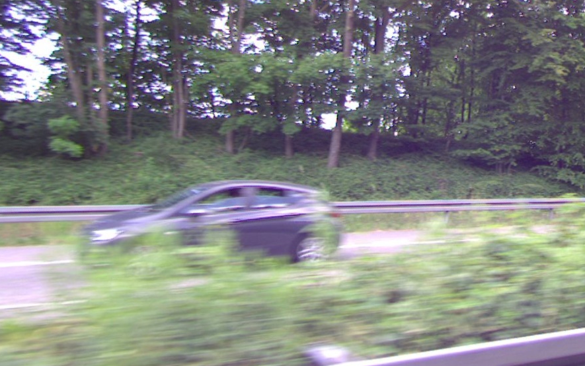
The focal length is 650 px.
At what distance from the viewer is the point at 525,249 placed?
3.62 m

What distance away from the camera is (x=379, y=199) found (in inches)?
467

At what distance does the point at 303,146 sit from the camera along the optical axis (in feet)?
75.2

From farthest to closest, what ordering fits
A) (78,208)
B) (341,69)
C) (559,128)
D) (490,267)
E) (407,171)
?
(559,128), (407,171), (341,69), (78,208), (490,267)

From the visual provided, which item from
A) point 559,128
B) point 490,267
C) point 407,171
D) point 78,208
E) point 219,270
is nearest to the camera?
point 490,267

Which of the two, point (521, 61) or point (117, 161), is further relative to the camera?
point (521, 61)

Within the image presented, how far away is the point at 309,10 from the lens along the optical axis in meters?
22.0

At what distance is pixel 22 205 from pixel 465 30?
18040mm

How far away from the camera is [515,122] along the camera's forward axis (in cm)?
2346

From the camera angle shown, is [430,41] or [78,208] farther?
[430,41]

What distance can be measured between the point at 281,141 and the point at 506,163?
8621 mm

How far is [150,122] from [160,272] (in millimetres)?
12775

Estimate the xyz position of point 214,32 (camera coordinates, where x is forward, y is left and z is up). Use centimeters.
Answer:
(3302, 363, 707)

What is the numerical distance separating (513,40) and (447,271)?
2176 centimetres

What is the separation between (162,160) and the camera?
2014cm

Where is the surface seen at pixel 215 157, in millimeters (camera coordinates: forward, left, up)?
(20841, 2248, 755)

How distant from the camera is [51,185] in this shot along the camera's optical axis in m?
18.5

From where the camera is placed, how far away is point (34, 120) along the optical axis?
69.3 feet

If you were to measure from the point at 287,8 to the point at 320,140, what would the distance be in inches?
184

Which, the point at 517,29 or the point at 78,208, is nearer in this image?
the point at 78,208

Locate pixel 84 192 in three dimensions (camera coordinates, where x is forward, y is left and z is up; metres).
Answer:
(18.73, 5.34, -0.23)

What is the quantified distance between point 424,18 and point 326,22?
3.37 m

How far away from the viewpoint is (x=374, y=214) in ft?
38.5
